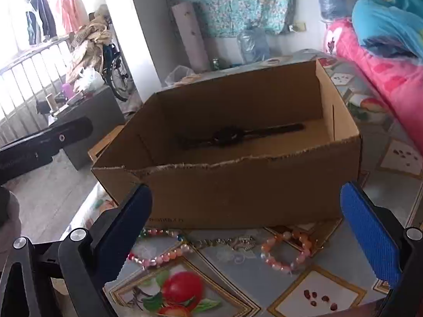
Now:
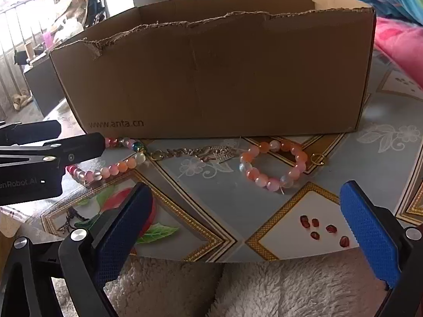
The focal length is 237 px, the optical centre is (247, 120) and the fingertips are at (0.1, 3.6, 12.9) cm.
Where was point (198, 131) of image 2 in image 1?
[228, 226]
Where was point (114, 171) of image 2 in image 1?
[166, 258]
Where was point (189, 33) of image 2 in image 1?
[210, 172]
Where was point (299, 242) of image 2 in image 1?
[302, 308]
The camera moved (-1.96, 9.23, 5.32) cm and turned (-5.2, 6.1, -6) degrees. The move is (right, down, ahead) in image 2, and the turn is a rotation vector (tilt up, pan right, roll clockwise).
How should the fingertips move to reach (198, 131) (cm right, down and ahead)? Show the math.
In image 1: (228, 226)
Lens distortion: too large to triangulate
Depth by eye: about 23.2 cm
Right of the camera = (x - centre x) * depth / focal length = (198 - 247) * 23.2 / 237 = -4.8 cm
Down from the camera = (y - centre y) * depth / focal length = (131 - 120) * 23.2 / 237 = 1.1 cm
From the fingertips = (right, down, depth) - fingertips = (-4.8, 1.1, 23.2) - (0.1, 3.6, 12.9) = (-4.9, -2.5, 10.3) cm
Would closing now pinch that exact spot? no
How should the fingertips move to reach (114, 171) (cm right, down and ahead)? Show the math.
In image 1: (166, 258)
Lens distortion: too large to triangulate
Depth by eye: about 19.3 cm
Right of the camera: about -12.5 cm
Down from the camera: about 4.8 cm
From the fingertips = (right, down, depth) - fingertips = (-12.5, 4.8, 19.3) - (0.1, 3.6, 12.9) = (-12.6, 1.2, 6.4) cm
Would closing now pinch that exact spot? no
